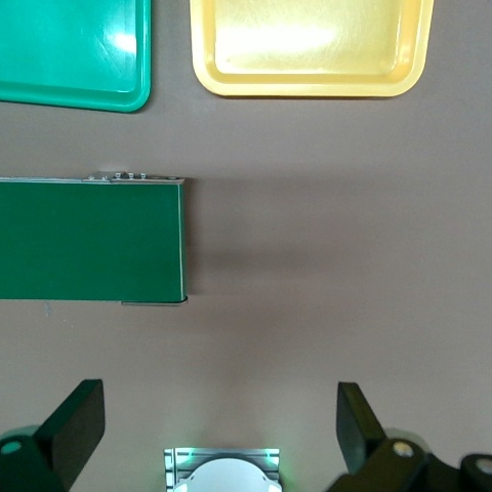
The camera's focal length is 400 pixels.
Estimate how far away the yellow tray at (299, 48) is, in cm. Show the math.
Actual span ≈ 26.2 cm
Edges: (193, 48), (425, 48)
Apparent span = 425 − 193 = 232 px
Depth = focal length × actual span ÷ apparent span = 400 × 26.2 ÷ 232 = 45.2 cm
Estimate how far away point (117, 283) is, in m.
0.490
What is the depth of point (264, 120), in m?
0.493
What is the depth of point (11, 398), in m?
0.635
